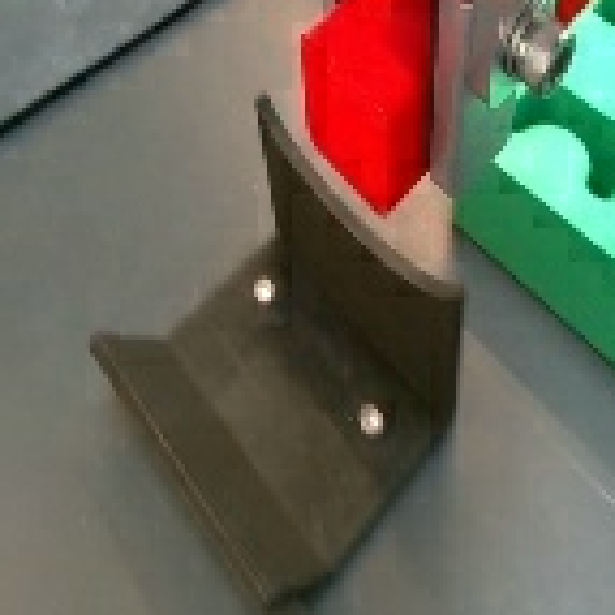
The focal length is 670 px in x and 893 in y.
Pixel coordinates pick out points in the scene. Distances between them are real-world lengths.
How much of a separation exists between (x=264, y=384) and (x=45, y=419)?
4.06 inches

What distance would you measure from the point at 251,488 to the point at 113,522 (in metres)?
0.063

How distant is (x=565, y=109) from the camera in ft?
1.068

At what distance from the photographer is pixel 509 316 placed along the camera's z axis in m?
0.323

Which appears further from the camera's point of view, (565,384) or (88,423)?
(88,423)

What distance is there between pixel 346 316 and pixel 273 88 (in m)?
0.145

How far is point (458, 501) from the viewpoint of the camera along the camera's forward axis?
0.286 meters

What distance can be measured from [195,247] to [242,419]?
90 millimetres

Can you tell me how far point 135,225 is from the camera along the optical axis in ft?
1.236

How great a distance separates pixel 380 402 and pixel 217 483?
77 mm

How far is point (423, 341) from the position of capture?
0.905 ft

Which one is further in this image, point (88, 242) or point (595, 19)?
point (88, 242)

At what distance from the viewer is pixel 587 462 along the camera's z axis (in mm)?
285

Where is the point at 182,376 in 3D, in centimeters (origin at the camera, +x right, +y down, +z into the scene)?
(-5.6, 2.3, 31.7)

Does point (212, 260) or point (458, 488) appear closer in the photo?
point (458, 488)

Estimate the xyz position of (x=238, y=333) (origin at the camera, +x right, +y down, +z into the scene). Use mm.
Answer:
(-32, 9, 328)

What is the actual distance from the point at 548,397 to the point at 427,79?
0.677 ft

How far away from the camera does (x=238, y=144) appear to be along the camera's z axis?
0.398 m

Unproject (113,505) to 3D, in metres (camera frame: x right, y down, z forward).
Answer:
(-0.082, 0.063, 0.306)

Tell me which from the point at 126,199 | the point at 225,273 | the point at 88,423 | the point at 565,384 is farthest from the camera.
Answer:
the point at 126,199

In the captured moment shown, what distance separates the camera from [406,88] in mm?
123

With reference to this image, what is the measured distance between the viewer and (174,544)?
0.294 metres

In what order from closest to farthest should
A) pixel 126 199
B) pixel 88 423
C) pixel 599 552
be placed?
pixel 599 552, pixel 88 423, pixel 126 199
